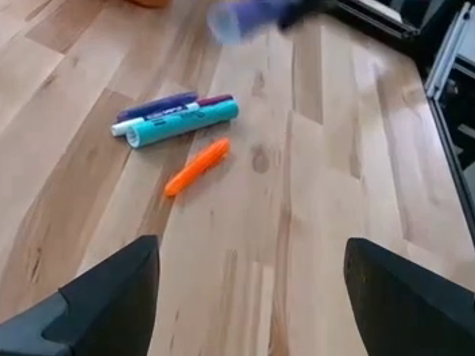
Q1. State whether the gripper appears to the left or right of the teal marker located at (177, 124) in the photo.
A. left B. right
A1. B

Q2. If the gripper were moved 600 millimetres forward, would its fingertips pass beyond the teal marker located at (177, 124)?
A. Yes B. No
A2. A

Q3. Lateral avoidance of the purple marker located at (182, 99): which direction should the gripper move?
A. left B. right
A3. B

